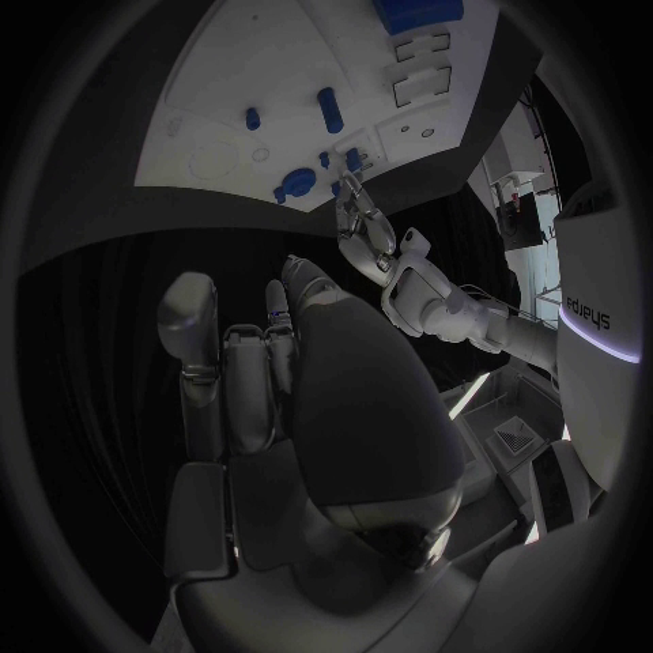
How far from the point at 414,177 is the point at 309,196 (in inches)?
11.07

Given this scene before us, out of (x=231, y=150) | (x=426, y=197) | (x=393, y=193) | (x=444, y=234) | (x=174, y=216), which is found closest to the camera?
(x=231, y=150)

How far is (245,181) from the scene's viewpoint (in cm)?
23.5

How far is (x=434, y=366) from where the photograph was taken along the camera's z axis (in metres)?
1.098

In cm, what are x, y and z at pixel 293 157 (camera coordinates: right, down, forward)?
(-4.2, -19.8, 22.2)

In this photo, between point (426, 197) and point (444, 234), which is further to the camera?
point (444, 234)

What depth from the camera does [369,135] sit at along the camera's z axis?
8.14 inches

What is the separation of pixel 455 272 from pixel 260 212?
4.168 ft

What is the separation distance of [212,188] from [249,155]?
0.245ft

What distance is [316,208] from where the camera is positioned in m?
0.460

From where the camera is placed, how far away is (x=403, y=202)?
1.876 ft

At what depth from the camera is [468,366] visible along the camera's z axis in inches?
42.75

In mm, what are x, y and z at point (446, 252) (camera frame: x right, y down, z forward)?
(850, -399, 1029)

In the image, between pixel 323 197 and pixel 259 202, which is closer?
pixel 259 202

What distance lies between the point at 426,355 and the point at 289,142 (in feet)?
3.976

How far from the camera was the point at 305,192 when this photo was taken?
30.4cm

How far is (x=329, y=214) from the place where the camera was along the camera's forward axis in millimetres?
538

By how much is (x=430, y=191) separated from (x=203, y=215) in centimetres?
66.3

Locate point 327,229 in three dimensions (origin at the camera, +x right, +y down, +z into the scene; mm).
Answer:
(23, -311, 695)

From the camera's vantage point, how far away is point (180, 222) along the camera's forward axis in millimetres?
250

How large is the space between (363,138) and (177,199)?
0.283 metres

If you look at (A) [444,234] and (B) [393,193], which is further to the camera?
(A) [444,234]

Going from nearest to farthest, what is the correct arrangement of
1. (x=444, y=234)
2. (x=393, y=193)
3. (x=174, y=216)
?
(x=174, y=216)
(x=393, y=193)
(x=444, y=234)
